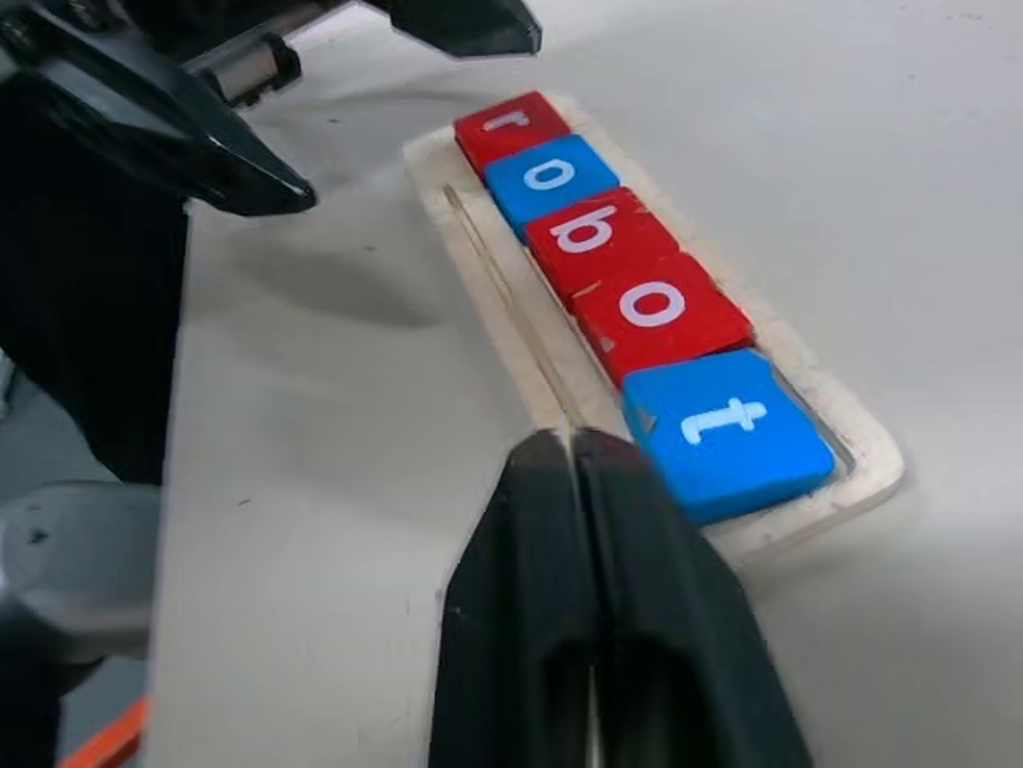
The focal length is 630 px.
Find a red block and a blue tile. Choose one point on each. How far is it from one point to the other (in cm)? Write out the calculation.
Red block: at (520, 124), depth ≈ 19.8 cm
Blue tile: at (732, 447), depth ≈ 11.3 cm
Difference across the image ≈ 10.0 cm
Depth difference = 19.8 - 11.3 = 8.5 cm
Straight-line distance = √(difference across the image² + depth difference²) = √(10.0² + 8.5²) = 13.1 cm
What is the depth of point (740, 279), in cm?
15.0
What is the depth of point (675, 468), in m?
0.113
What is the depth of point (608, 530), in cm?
6.9
